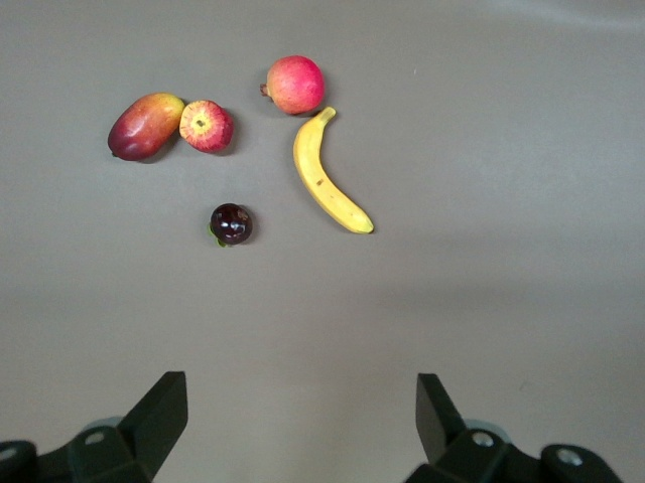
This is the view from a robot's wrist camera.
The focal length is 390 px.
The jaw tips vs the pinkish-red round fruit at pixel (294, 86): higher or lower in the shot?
lower
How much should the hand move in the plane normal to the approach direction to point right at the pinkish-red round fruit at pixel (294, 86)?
0.031 m to the left, 0.240 m up
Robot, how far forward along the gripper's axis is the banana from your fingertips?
0.405 m
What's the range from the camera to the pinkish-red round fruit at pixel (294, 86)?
0.509 m
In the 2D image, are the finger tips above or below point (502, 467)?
above
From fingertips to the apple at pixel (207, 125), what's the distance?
0.449 m
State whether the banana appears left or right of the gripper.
right
